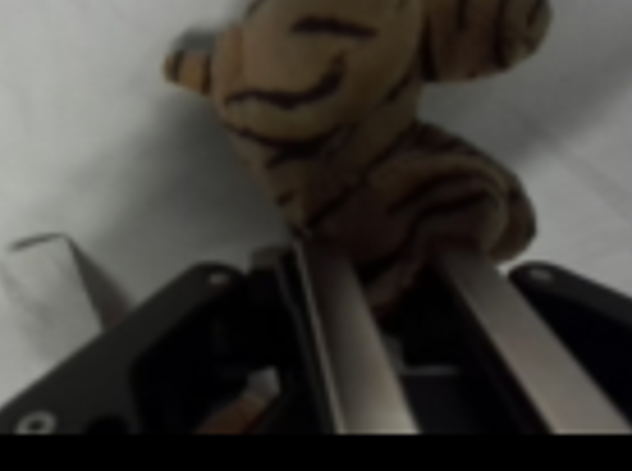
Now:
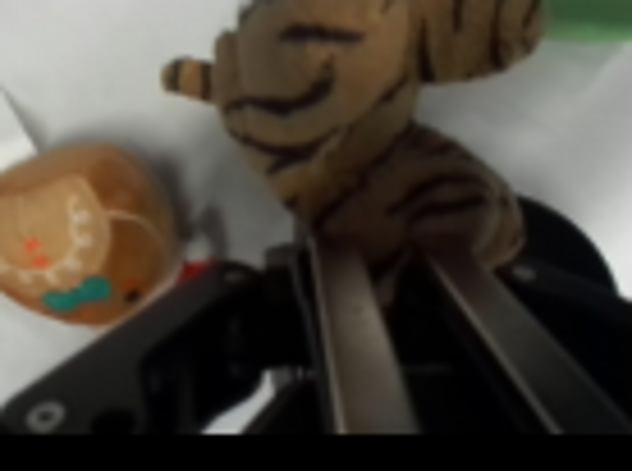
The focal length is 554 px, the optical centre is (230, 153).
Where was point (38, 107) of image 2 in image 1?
[124, 280]
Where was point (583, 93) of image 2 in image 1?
out of view
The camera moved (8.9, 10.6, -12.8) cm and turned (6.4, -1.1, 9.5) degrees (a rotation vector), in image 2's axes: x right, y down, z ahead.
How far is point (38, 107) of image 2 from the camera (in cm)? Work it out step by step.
Same point in image 1: (124, 280)
Lens distortion: small
Without the rotation = (124, 280) rotated by (-6.4, 1.1, -9.5) degrees = (160, 362)
Shift in y = 362 - 107 = 255 px
Pixels from centre = 362 - 153 = 209 px
Depth = (focal length * move down - pixels from centre * move ahead) / shift = (554 * 10.6 - 209 * (-12.8)) / 255 = (5872.4 - (-2675.2)) / 255 = 8547.6 / 255 = 33.5 cm
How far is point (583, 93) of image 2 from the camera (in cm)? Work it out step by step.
Same point in image 1: out of view, so can't triangulate
Depth ~ 34.3 cm
